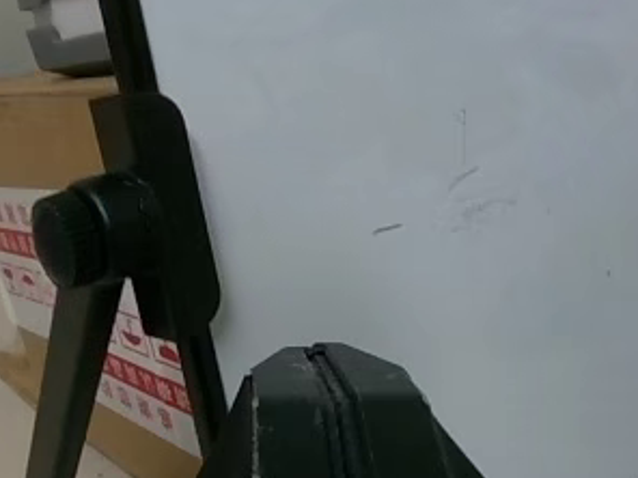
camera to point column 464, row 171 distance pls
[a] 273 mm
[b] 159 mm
b
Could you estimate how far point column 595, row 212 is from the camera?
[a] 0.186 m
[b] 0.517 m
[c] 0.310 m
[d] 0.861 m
a
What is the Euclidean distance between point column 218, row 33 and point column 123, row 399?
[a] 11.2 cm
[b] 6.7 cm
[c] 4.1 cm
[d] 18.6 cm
a
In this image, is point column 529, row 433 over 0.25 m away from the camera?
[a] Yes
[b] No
b
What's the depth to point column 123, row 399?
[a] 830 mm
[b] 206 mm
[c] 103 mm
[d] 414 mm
b
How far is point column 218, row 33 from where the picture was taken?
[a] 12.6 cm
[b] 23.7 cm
a
